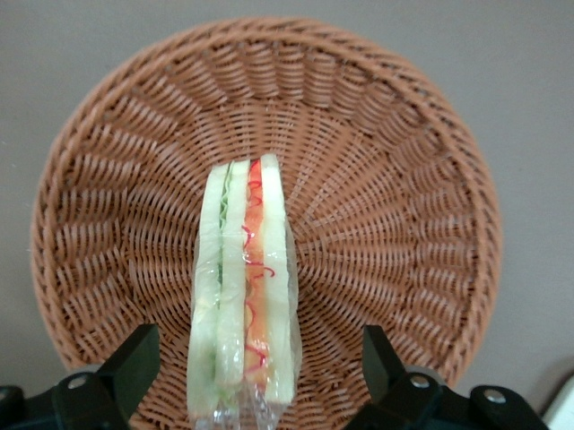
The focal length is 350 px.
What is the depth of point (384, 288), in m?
0.258
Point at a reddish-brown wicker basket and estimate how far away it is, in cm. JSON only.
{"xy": [395, 216], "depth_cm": 25.4}
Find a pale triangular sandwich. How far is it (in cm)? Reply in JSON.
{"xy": [245, 296], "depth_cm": 16.7}
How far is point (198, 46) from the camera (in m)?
0.200
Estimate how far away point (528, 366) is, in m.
0.288
